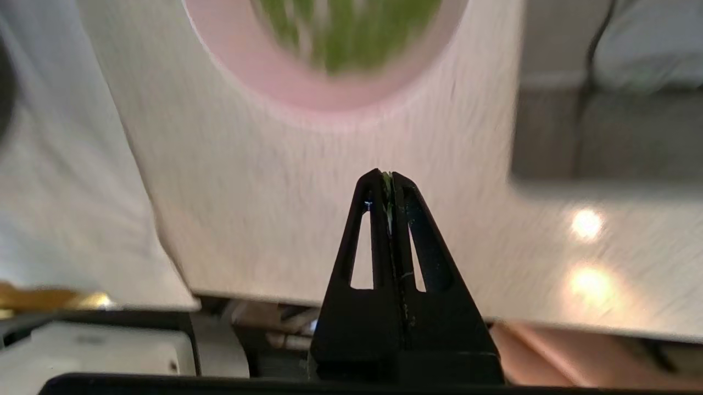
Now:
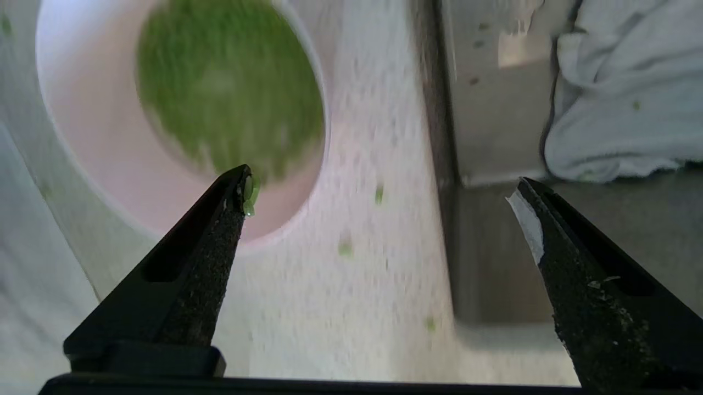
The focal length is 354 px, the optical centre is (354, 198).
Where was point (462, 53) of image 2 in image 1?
out of view
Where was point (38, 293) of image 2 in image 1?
[61, 118]
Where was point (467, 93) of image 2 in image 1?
out of view
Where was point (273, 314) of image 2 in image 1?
[317, 149]
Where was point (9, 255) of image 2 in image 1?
[30, 66]
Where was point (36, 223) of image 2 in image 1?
[63, 26]
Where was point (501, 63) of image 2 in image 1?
out of view
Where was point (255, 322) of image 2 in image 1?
[295, 160]
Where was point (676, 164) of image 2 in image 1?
out of view
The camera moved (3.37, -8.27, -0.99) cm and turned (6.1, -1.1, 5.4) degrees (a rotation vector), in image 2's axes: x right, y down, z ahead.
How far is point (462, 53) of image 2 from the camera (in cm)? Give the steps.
Match in image 1: out of view, so can't triangulate
Estimated depth ≈ 34.4 cm
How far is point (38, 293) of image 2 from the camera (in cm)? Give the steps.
Match in image 1: (61, 118)
Lens distortion: small
Without the rotation = (61, 118) rotated by (-6.1, 1.1, -5.4) degrees = (72, 184)
Parallax in y = 184 - 293 = -109 px
Pixels from centre = 184 - 198 = -14 px
Depth = (focal length * move down - pixels from centre * move ahead) / parallax = (354 * (-8.27) - (-14) * (-0.99)) / (-109) = (-2927.58 - 13.86) / (-109) = -2941.44 / (-109) = 27.0 cm
